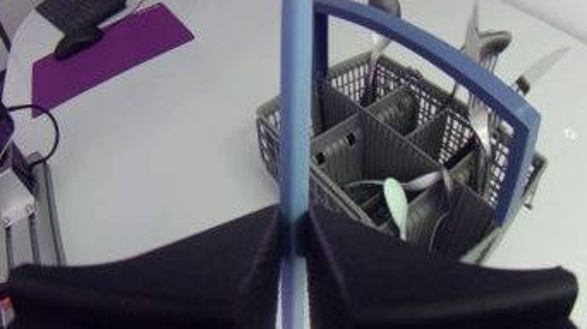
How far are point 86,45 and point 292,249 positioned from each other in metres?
0.82

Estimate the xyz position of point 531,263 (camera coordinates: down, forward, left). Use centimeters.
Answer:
(10.7, 33.3, -23.6)

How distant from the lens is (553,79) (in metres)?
0.50

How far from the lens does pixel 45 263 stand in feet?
1.16

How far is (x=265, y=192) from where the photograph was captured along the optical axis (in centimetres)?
43.9

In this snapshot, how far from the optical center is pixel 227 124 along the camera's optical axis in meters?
0.52

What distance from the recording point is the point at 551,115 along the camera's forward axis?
1.493ft

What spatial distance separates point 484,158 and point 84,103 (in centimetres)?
61.1

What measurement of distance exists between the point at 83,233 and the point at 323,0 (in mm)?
381

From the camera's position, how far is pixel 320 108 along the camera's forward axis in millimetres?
400

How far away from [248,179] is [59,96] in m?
0.44

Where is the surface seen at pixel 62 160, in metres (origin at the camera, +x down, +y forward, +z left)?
(0.004, 0.515, 0.346)

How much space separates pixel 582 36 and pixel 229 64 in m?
0.67

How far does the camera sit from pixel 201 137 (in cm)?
51.2

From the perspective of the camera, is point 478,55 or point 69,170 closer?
point 478,55

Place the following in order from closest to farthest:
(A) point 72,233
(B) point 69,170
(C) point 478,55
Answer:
(C) point 478,55 < (A) point 72,233 < (B) point 69,170

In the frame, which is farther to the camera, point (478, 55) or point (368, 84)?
point (368, 84)

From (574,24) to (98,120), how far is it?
2.857ft

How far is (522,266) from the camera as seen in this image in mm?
333

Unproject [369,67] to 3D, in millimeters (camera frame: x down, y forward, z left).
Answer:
(-100, 394, -80)

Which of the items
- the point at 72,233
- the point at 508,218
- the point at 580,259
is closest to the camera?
the point at 508,218

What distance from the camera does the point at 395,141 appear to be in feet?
1.04

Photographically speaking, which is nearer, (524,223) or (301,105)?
(301,105)
